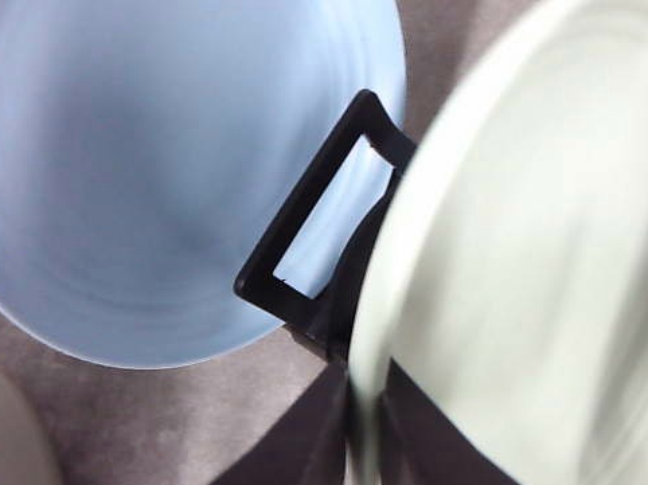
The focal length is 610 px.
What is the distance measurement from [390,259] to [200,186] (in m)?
0.179

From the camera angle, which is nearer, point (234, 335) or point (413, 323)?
point (413, 323)

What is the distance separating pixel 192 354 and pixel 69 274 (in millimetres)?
64

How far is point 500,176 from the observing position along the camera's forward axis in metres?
0.141

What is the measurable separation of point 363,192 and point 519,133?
0.170 m

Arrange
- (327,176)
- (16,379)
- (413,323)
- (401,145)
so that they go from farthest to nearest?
(16,379) → (401,145) → (327,176) → (413,323)

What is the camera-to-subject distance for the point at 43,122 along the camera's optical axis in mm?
217

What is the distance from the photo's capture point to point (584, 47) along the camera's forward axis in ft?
0.445

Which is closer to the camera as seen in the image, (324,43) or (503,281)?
(503,281)

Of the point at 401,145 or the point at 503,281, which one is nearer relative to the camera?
the point at 503,281

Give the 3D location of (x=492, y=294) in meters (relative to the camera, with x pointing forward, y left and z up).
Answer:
(0.151, -0.043, -0.013)

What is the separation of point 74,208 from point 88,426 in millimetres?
160

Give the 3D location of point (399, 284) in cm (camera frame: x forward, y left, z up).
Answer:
(10.8, -1.4, -0.7)

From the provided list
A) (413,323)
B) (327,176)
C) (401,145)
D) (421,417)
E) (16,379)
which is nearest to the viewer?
(421,417)

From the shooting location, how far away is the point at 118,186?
24.6 cm

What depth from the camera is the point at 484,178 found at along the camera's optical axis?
138 mm

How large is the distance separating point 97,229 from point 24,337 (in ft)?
0.574

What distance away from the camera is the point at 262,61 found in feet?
0.875

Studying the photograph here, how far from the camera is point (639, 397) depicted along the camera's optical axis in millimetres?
199

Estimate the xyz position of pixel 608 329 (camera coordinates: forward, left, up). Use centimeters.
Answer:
(18.5, -8.8, -2.7)

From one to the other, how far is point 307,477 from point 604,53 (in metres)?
0.118

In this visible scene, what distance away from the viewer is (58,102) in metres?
0.218

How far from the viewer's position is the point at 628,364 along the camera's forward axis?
0.195 metres
